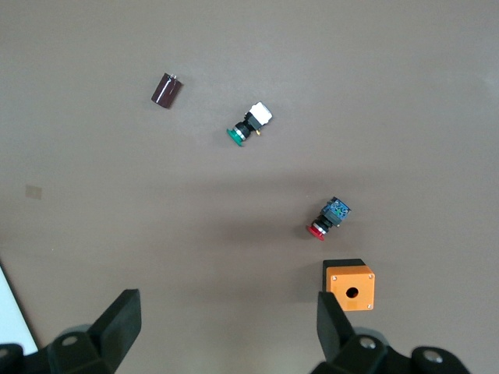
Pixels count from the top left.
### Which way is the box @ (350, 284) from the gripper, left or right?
Right, judging by the image.

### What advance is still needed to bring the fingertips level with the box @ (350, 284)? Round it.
Roughly 35 cm.

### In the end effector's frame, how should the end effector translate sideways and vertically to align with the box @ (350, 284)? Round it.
Move the gripper 19 cm right and 15 cm down.

